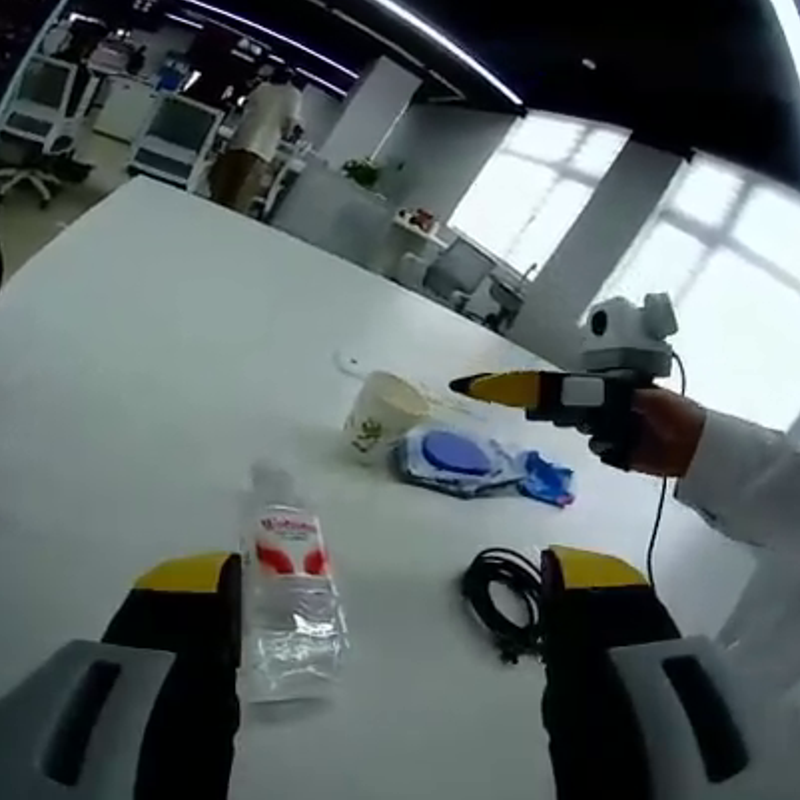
> Destination is the bottle at x=296, y=635. Moving the white paper cup at x=390, y=405 there: closer to the camera or farther from the camera?
Options: farther | closer
closer
> The white paper cup at x=390, y=405 stays where it is. Does the bottle at x=296, y=635 need to move up or down in the image to get there?
Options: down | up
up
> width of the white paper cup at x=390, y=405 less than 12 cm?
Options: Yes | No
Yes
